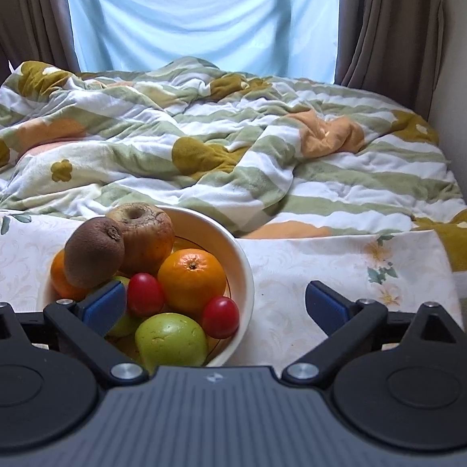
- If the picture were gradually cropped from its left side, which of the wrinkled brownish apple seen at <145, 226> or the round red fruit seen at <219, 322> would survive longer?
- The round red fruit.
- To tow the wrinkled brownish apple toward the nearer side edge of the picture, do you pull it right?
- No.
- If the image is read out row by row starting from the top, is the round red fruit seen at <219, 322> reached before the wrinkled brownish apple?
- No.
